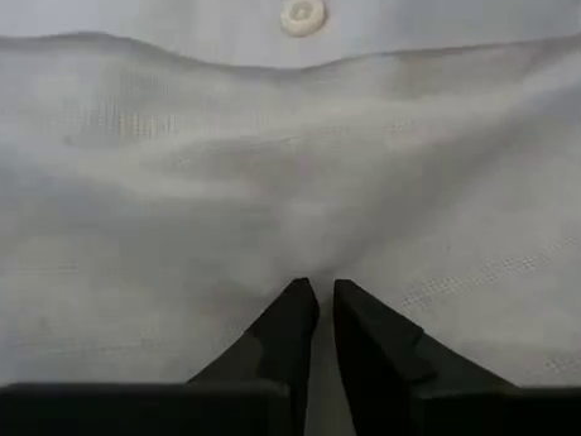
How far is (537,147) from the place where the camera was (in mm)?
120

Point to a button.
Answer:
[301, 13]

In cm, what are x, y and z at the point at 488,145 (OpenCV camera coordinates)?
(5.7, -2.1, 11.9)

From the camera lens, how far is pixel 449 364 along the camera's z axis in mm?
62

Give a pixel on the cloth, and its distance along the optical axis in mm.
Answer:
(313, 234), 112 mm

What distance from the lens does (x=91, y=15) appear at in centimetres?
11.7

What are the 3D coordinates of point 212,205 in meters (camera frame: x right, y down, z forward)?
(-0.021, -0.003, 0.109)

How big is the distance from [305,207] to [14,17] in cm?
10.1

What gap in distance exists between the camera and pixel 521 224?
0.12 m

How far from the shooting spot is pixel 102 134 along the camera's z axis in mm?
112

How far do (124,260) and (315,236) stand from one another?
0.05 m

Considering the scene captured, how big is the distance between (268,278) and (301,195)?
2.4 cm

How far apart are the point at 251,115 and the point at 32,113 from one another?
6.0 centimetres

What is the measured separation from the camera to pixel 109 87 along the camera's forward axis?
114 millimetres

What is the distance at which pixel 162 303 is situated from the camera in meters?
0.10

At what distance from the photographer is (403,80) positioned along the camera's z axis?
0.403ft
